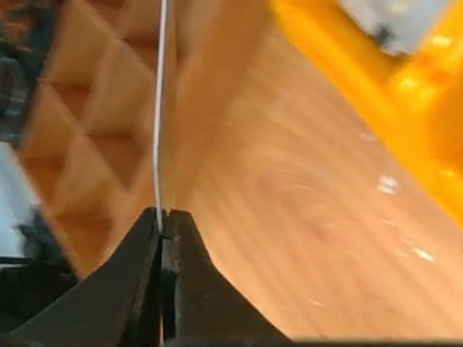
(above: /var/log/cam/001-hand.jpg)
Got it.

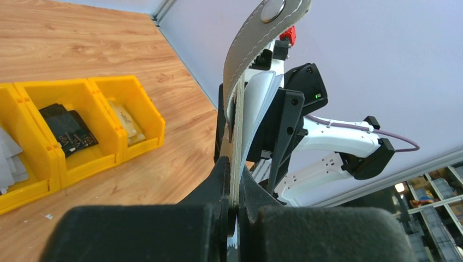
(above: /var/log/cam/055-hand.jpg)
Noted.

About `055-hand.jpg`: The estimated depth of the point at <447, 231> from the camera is 380 centimetres.
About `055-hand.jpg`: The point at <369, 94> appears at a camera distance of 78 centimetres.
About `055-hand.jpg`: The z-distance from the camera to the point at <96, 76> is 59 centimetres.
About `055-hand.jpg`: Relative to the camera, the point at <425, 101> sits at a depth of 72 centimetres.
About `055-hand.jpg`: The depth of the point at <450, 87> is 69 centimetres.
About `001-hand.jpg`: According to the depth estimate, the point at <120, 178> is 48 centimetres from the camera.
